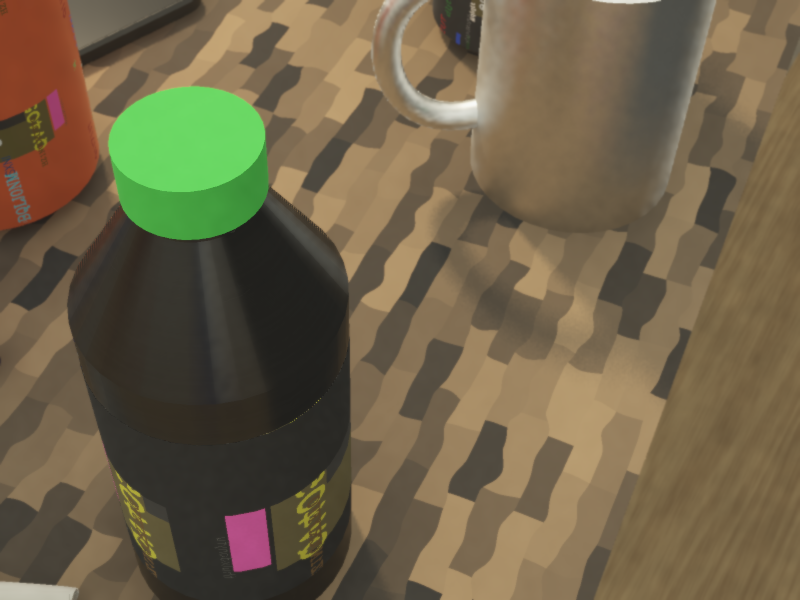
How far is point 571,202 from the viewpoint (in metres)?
0.420

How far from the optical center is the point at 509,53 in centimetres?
39.0

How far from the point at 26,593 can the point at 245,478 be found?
96mm

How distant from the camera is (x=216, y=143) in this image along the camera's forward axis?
0.780 ft

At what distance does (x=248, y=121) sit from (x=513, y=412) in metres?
0.169

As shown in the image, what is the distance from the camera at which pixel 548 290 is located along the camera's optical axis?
0.414 m

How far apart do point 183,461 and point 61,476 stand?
10.7 centimetres

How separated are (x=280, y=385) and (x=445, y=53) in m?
0.266

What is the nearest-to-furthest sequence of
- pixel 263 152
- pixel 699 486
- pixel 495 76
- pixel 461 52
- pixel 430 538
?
pixel 263 152 → pixel 430 538 → pixel 495 76 → pixel 461 52 → pixel 699 486

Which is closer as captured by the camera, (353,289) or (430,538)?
(430,538)

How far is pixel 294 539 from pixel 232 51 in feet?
0.806

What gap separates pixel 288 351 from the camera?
25.7cm

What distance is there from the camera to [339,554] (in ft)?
1.111

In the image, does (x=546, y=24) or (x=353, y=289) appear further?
(x=353, y=289)

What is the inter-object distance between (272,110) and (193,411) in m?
0.234

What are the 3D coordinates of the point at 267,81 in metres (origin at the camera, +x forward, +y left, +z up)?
(0.480, 0.051, 0.085)

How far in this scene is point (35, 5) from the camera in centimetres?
37.0

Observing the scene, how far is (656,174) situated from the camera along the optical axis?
1.389 feet

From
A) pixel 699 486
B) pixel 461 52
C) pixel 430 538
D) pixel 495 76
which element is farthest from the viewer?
pixel 699 486

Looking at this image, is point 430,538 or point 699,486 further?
point 699,486

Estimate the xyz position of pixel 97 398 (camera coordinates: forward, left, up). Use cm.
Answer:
(27.1, 6.6, -2.2)

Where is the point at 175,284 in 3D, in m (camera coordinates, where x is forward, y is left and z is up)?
(0.246, 0.045, 0.003)

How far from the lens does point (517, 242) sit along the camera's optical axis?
1.403 ft
